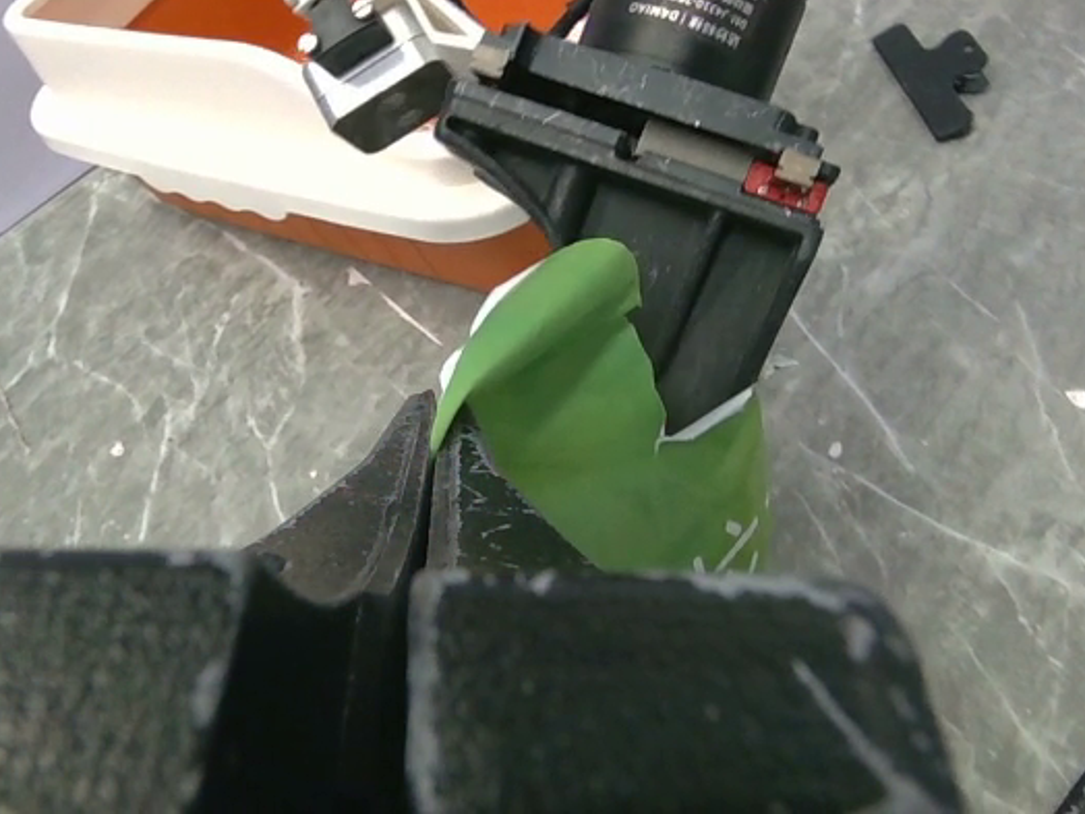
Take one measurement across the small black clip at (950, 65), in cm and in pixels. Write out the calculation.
Physical size ~ 4.9 cm
Endpoints: (908, 94), (980, 46)
Size in the image = sqrt((980 - 908)**2 + (94 - 46)**2) = 87 px
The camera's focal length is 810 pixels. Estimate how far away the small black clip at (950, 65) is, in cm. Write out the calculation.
Distance = focal length * physical size / size in the image = 810 * 4.9 / 87 = 45.6 cm
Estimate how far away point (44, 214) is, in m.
0.653
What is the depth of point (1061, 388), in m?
0.363
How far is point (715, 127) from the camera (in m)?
0.194
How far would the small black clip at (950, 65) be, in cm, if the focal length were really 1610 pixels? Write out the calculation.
Distance = focal length * physical size / size in the image = 1610 * 4.9 / 87 = 90.7 cm
